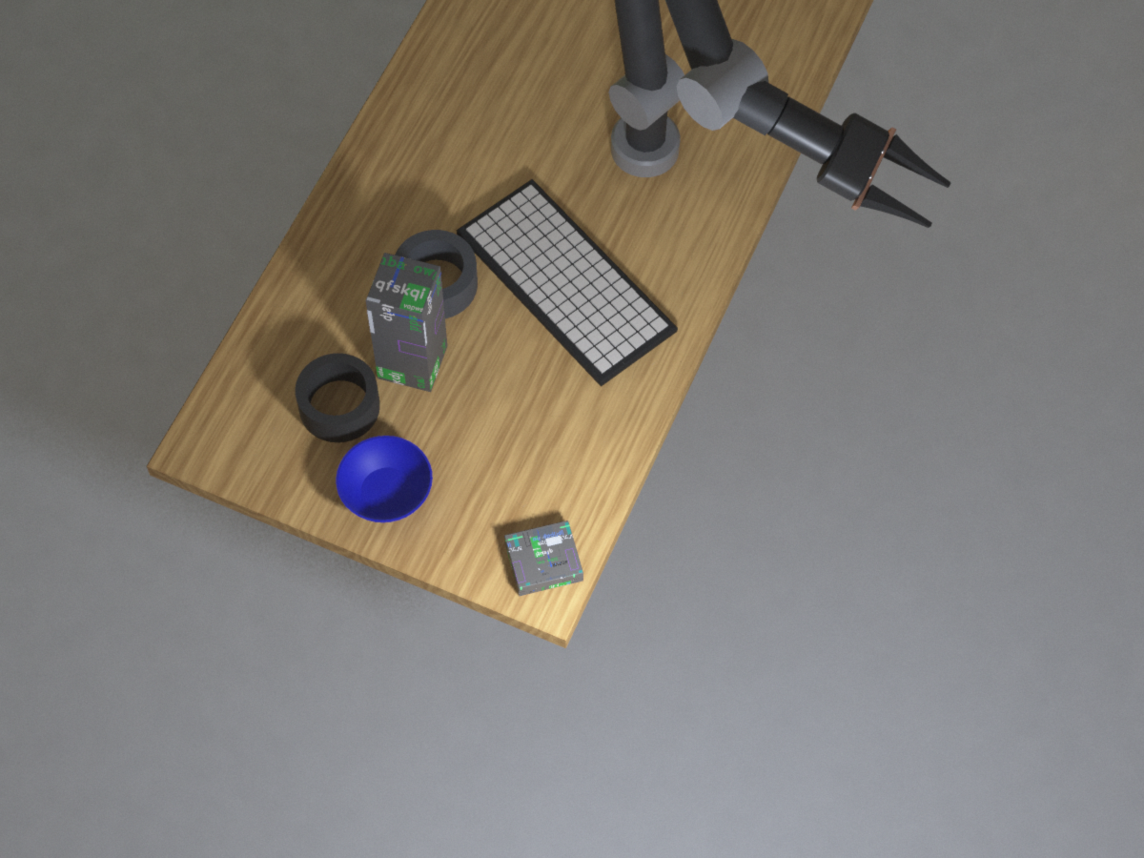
the camera and the point at (552, 233) more than 1m apart? Return a boolean.
true

Tell me the distance from the viewpoint to the box at (543, 558).
2.54m

Can you tell how far the point at (376, 334) is from the camera?
2.58m

What's the depth to the keyboard at (567, 282)?
2.74m

Estimate the camera's range to the point at (296, 390).
2.62m

camera to the point at (868, 83) distance pls
3.75m

What's the 3D distance the box at (543, 558) to the keyboard at (567, 282)?
0.40m

